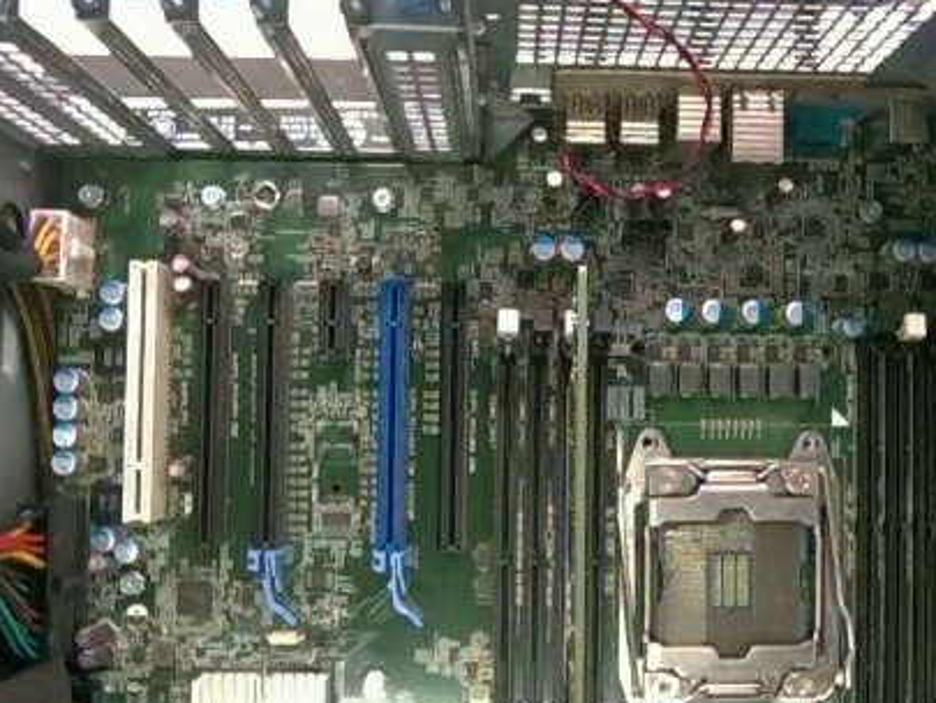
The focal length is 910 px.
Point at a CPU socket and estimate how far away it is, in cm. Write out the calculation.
Location: (736, 616)
Edge pixels: (620, 578), (842, 578)
Size in pixels = 842 - 620 = 222 px
True size: about 7.8 cm
Distance = focal length * true size / size in pixels = 910 * 7.8 / 222 = 32.0 cm
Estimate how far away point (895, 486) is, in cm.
31.8
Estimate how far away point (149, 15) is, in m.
0.210
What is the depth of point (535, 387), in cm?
31.6
